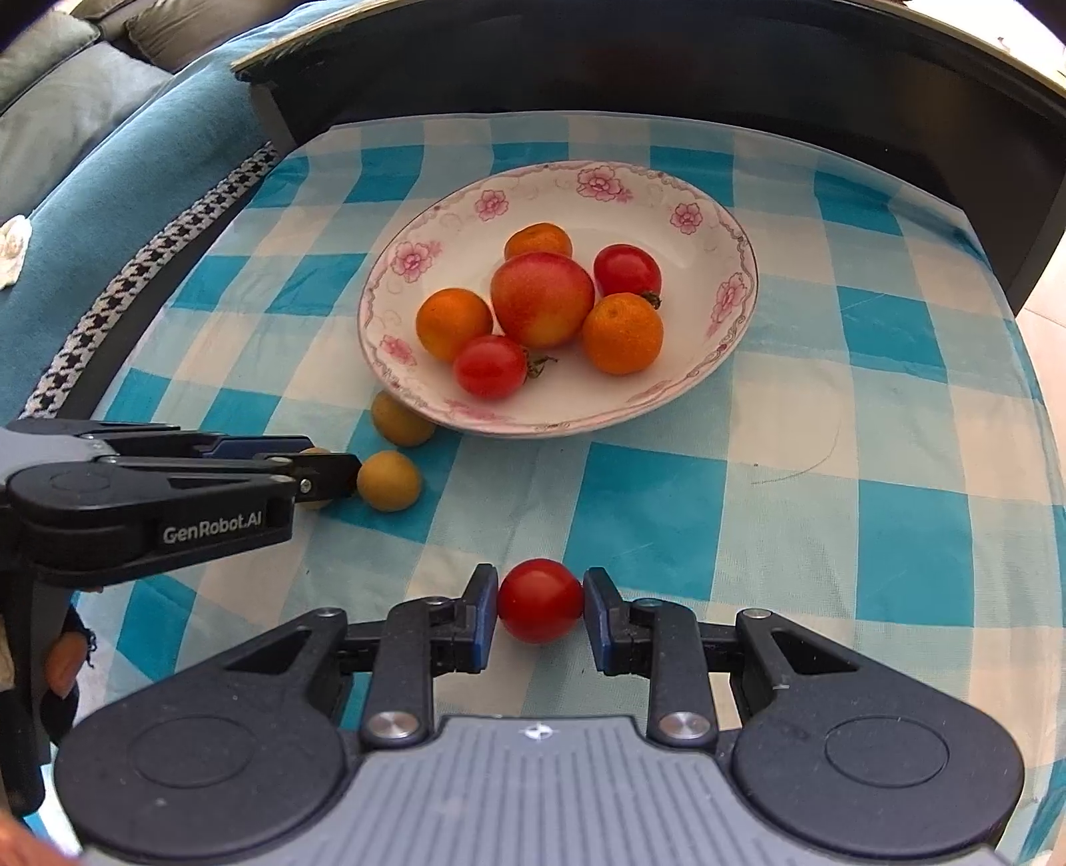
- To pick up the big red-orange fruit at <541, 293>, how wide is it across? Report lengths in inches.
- 1.7 in
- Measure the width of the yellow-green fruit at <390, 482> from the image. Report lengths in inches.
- 1.0 in
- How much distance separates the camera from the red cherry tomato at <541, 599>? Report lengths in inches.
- 5.3 in
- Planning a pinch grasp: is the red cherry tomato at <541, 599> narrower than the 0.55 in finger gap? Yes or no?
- No
